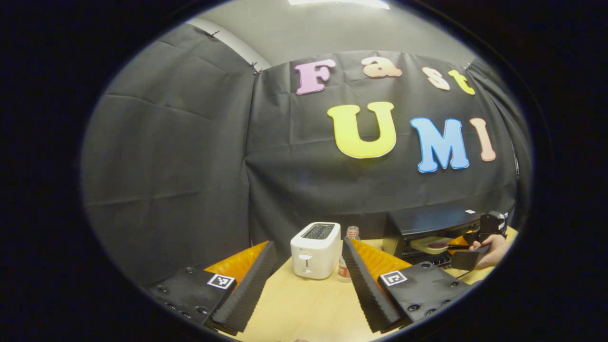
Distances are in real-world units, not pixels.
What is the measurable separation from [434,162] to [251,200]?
1.027m

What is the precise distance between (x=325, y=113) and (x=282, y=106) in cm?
29.2

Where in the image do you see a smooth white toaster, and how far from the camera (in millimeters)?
(316, 250), 390 millimeters

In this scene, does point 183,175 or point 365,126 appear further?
point 365,126

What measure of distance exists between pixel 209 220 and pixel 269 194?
37.6 cm

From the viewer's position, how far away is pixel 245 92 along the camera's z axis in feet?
2.825

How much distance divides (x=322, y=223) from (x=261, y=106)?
87.0cm

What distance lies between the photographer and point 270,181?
82.0 cm

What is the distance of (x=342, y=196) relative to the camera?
714 mm

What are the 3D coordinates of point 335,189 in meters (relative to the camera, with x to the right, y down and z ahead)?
(0.152, 0.085, 0.732)

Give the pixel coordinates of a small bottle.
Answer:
[344,270]

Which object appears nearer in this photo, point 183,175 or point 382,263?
point 382,263

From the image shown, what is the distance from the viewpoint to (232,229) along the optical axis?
65.2 centimetres

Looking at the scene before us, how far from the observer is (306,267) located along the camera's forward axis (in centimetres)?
40.5

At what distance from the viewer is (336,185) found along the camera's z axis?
0.733 metres

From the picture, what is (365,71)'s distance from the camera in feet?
2.274

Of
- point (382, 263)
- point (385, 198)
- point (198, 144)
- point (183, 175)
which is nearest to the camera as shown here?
point (382, 263)

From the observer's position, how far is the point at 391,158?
2.102ft

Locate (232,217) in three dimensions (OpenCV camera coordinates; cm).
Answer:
(-35.8, 24.6, 66.6)
